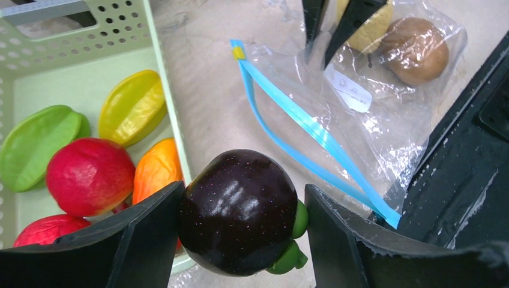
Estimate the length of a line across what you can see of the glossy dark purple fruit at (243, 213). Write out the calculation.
Physical size ≈ 6.2 cm
Edges: (178, 213), (307, 213)
Size in the image = 307 - 178 = 129 px
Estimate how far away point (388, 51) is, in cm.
31.9
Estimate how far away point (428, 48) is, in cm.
29.6
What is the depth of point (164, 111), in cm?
29.8
